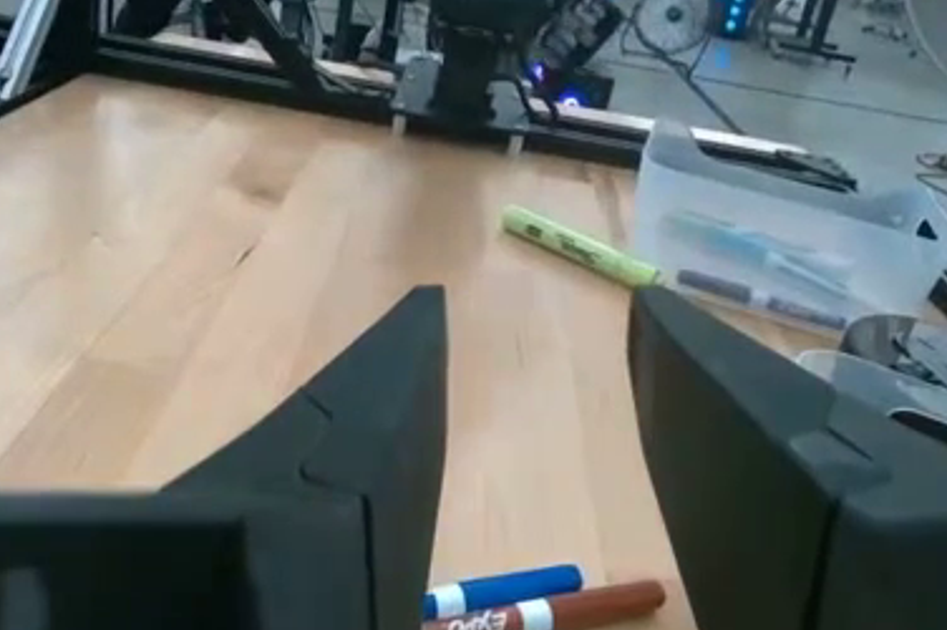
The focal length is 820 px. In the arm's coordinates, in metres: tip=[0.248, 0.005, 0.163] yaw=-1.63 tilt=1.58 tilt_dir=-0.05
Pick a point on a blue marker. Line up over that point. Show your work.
Blue marker: at (499, 598)
Spot straight below the gripper: below the image
Gap right in the image ~ 0.040 m
Gap up in the image ~ 0.132 m
Image right, in the arm's axes = (cos(yaw), sin(yaw)) = (cos(-1.63), sin(-1.63)) = (-0.059, -0.998)
Image up, in the arm's axes = (-sin(yaw), cos(yaw)) = (0.998, -0.059)
Move = gap right * image right + gap up * image up = 0.040 * (-0.059, -0.998) + 0.132 * (0.998, -0.059) = (0.129, -0.048) m
Target = tip + move = (0.248, 0.005) + (0.129, -0.048) = (0.377, -0.043) m
Distance to move = sqrt(0.129**2 + (-0.048)**2) = 0.138 m
Already lined up (within 0.02 m)? 0.138 >= 0.02, so no
